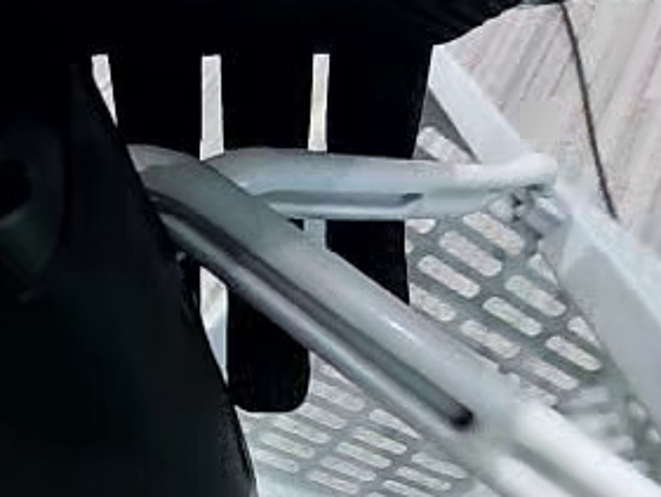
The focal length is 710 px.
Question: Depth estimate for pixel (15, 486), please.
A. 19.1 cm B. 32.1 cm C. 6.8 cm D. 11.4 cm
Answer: C.

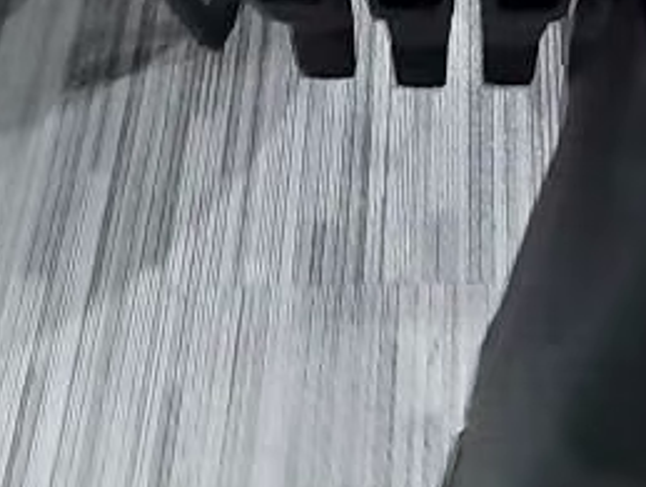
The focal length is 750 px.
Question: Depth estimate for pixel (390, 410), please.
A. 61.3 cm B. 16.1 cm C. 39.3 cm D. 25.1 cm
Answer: A.

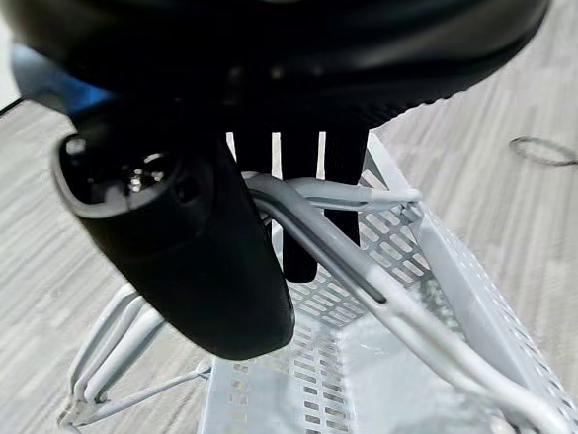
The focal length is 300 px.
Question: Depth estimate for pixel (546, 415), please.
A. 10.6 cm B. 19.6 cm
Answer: A.

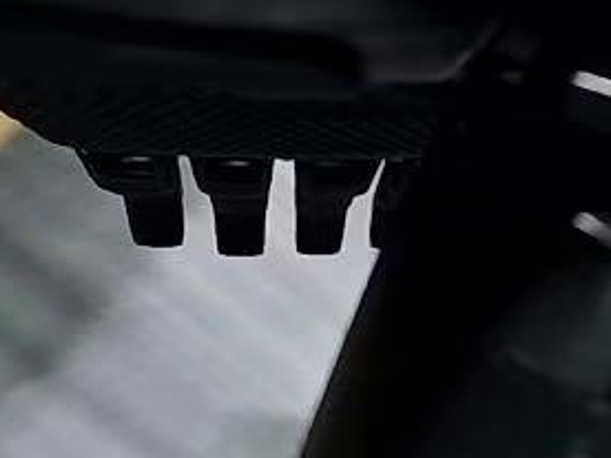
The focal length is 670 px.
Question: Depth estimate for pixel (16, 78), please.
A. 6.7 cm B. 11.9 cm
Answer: A.

